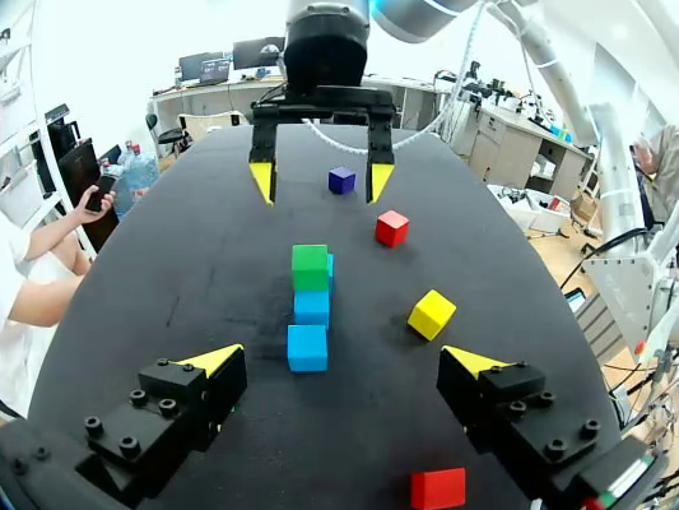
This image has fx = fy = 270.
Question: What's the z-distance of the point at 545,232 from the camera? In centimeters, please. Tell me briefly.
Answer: About 176.7 cm.

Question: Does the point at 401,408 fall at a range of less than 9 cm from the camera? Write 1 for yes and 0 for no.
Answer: 0

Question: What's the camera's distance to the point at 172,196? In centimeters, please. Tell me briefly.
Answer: The point at 172,196 sits about 40.0 cm away.

